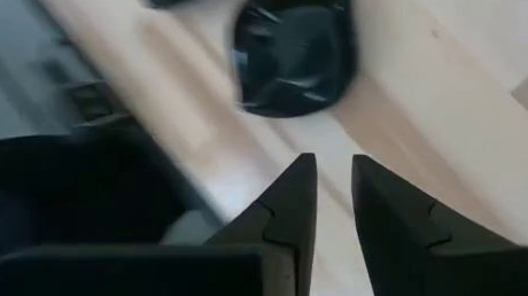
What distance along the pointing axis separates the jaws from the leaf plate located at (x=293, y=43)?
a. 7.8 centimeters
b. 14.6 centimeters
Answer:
b. 14.6 centimeters
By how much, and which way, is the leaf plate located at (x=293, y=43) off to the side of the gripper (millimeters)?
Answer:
14 millimeters to the left.
